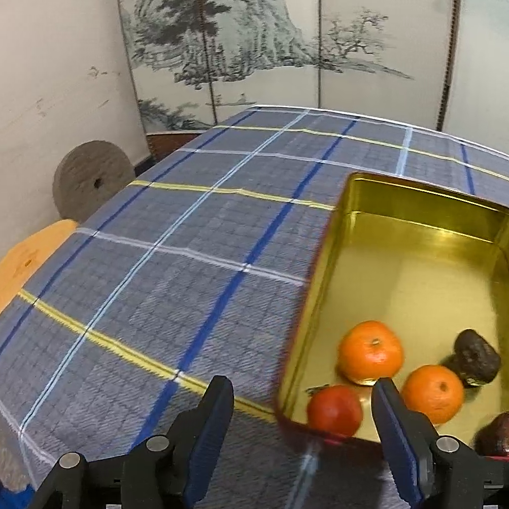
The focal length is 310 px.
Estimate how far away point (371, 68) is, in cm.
77.4
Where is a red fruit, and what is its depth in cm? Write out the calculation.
Location: (334, 411)
Edge pixels: (308, 402), (362, 415)
Size in the image = √((362 − 308)² + (415 − 402)²) = 56 px
Real size ≈ 3.0 cm
Distance from the camera = focal length × real size ÷ size in the image = 310 × 3.0 ÷ 56 = 16.6 cm
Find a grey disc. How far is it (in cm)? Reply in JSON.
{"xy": [93, 179], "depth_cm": 117.0}
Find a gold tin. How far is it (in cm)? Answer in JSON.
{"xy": [432, 197], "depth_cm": 26.9}
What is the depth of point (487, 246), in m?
0.28
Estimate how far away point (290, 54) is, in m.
0.89
